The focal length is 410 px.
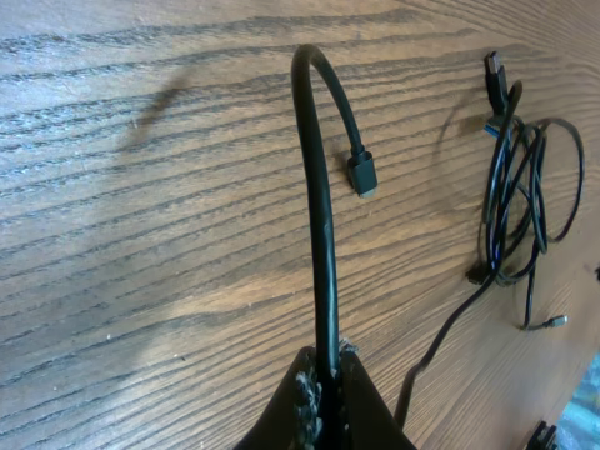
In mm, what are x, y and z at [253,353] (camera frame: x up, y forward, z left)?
(-56, 178, 20)

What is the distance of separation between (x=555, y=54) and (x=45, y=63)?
1.411ft

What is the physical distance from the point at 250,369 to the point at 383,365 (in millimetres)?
106

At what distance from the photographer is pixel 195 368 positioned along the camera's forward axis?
6.31 inches

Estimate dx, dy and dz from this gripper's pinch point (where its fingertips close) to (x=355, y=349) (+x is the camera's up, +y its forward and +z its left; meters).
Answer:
(-0.036, 0.132, -0.025)

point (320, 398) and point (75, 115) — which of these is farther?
point (75, 115)

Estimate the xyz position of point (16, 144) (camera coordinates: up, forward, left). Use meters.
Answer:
(0.021, 0.114, 0.075)

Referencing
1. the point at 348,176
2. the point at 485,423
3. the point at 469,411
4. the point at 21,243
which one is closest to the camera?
the point at 21,243

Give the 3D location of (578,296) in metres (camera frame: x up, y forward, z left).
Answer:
(-0.113, 0.599, -0.436)

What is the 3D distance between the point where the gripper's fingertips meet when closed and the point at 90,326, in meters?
0.082

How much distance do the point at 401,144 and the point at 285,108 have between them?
86mm

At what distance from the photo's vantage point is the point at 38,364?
12.5 centimetres

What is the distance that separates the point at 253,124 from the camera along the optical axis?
0.161 metres

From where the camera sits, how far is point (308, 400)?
0.234ft

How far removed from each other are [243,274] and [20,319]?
0.242ft

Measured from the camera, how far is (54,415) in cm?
13.0

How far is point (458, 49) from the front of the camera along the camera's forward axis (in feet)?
0.833

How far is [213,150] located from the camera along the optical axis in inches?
5.96

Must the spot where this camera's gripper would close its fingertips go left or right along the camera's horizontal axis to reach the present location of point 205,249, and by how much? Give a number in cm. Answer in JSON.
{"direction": "left", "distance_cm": 4.2}

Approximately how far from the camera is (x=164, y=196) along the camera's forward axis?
0.142 m

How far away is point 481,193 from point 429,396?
6.40 inches

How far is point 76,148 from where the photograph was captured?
0.123 meters

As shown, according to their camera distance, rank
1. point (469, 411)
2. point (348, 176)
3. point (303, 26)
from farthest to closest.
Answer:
point (469, 411)
point (348, 176)
point (303, 26)

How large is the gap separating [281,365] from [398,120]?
0.143 meters

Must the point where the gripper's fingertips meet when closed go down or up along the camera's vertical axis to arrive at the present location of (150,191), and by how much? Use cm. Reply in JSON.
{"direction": "up", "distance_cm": 4.5}

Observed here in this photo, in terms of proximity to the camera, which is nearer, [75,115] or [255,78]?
[75,115]
